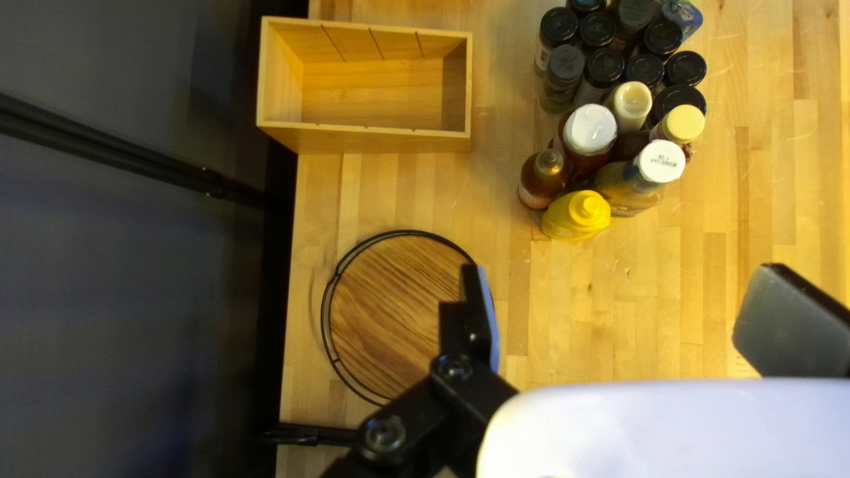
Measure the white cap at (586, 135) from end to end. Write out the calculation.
Physical size ≈ 5.8 cm
Edge pixels: (575, 151), (606, 108)
Size in the image = √((606 − 575)² + (151 − 108)²) = 53 px
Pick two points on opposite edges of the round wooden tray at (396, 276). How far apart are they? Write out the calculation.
Physical size ≈ 24.1 cm
Edge pixels: (352, 389), (419, 231)
Size in the image = √((419 − 352)² + (389 − 231)²) = 172 px
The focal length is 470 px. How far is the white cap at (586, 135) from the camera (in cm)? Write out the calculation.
Distance from the camera = focal length × physical size ÷ size in the image = 470 × 5.8 ÷ 53 = 51.4 cm
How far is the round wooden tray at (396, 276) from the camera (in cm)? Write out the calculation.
Distance from the camera = focal length × physical size ÷ size in the image = 470 × 24.1 ÷ 172 = 65.9 cm
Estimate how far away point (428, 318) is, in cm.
64.3
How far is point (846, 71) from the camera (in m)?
0.615
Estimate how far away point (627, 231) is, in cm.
63.8
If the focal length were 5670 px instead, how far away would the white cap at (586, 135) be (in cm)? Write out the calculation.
Distance from the camera = focal length × physical size ÷ size in the image = 5670 × 5.8 ÷ 53 = 620.5 cm
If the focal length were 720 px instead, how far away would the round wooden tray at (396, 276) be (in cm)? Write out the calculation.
Distance from the camera = focal length × physical size ÷ size in the image = 720 × 24.1 ÷ 172 = 100.9 cm
